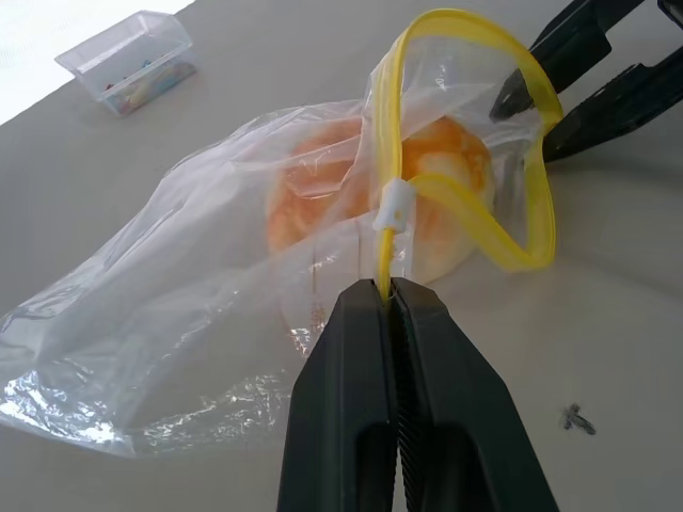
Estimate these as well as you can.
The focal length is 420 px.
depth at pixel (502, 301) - 16.1 cm
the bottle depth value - bottle not visible
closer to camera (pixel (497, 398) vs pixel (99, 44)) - pixel (497, 398)
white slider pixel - (393, 204)
